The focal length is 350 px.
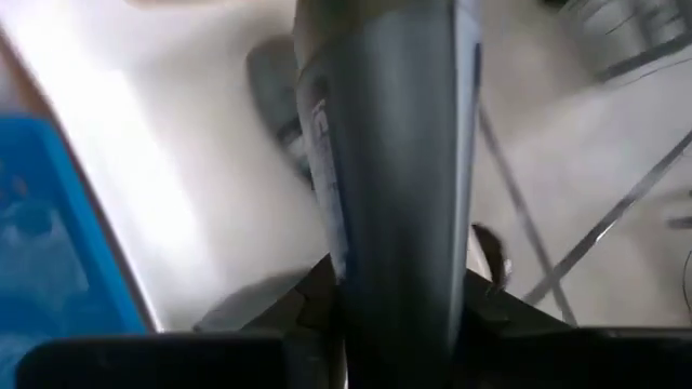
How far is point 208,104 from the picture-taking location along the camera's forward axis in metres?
0.197

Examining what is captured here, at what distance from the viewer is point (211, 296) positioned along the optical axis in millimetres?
173

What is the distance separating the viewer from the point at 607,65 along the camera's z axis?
2.213 m

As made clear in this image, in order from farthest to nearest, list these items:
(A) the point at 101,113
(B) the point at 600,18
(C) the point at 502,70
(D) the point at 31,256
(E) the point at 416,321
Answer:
(B) the point at 600,18, (C) the point at 502,70, (A) the point at 101,113, (D) the point at 31,256, (E) the point at 416,321

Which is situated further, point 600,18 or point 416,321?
point 600,18

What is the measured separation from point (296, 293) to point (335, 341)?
0.012m

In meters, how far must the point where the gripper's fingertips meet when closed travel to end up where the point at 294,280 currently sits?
0.095

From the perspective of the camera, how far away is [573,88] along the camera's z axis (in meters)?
2.052

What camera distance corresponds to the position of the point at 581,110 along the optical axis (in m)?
2.049

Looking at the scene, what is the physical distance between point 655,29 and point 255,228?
2.745 metres

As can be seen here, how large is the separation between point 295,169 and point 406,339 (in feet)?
0.516

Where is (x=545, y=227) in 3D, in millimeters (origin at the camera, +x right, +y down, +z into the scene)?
(965, 163, 1729)

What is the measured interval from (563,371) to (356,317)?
0.035 m

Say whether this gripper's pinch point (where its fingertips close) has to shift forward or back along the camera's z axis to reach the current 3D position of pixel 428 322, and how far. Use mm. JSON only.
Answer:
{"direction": "back", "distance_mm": 48}

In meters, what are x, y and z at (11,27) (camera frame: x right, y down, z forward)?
(-0.118, -0.058, 0.121)

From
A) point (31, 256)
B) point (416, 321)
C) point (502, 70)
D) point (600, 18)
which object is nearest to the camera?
point (416, 321)

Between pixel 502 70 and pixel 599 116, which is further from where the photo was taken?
pixel 599 116

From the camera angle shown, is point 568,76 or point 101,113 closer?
point 101,113

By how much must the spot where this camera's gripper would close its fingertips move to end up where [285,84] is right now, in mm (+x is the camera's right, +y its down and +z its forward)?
(-45, -76, 72)

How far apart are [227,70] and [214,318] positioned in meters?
0.138

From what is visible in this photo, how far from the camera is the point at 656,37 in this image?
2036mm

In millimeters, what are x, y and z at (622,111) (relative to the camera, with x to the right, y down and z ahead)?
(1791, -549, 2288)

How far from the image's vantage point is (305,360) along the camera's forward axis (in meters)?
0.042

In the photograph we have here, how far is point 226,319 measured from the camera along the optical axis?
15.9 centimetres

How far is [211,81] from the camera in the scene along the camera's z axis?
0.199 meters

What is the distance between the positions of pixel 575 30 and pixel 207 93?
8.405ft

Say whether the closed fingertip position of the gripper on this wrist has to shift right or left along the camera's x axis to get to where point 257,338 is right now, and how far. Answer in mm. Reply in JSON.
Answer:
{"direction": "left", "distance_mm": 20}
